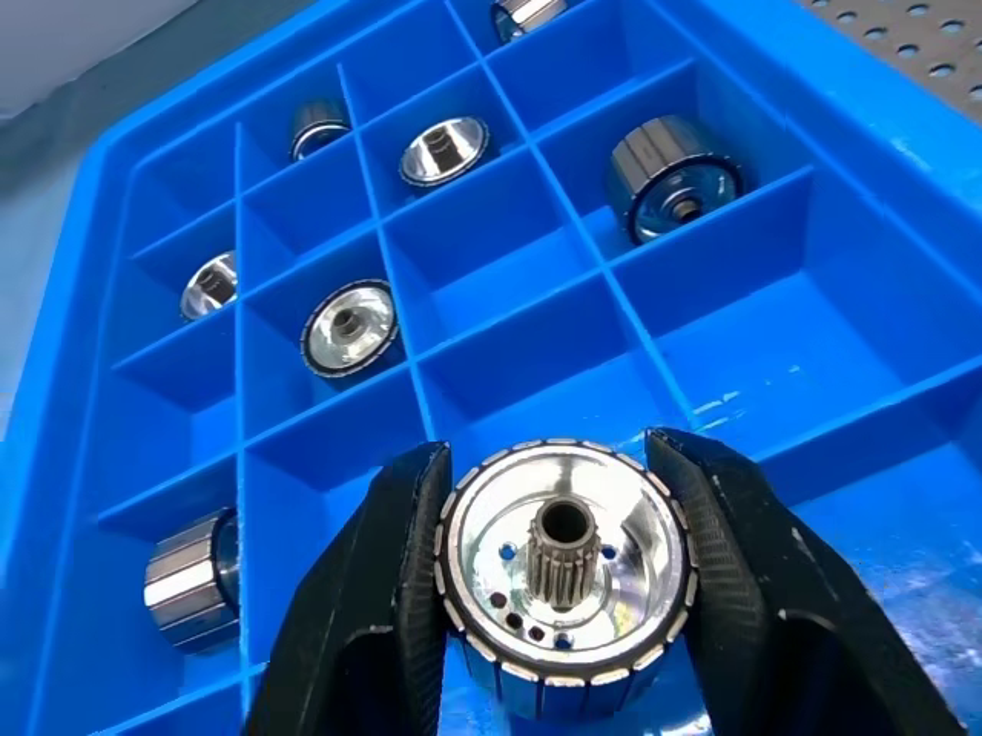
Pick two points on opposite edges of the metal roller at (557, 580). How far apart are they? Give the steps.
Actual size: about 3.6 cm
Edges: (451, 621), (685, 533)
Size in the image = sqrt((685 - 451)^2 + (621 - 533)^2) = 250 px
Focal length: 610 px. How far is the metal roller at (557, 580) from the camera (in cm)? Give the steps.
Depth = focal length * actual size / size in the image = 610 * 3.6 / 250 = 8.8 cm
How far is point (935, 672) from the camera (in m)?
0.109
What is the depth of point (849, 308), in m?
0.146
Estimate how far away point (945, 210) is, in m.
0.105
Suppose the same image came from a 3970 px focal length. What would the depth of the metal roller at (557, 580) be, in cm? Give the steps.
Depth = focal length * actual size / size in the image = 3970 * 3.6 / 250 = 57.2 cm
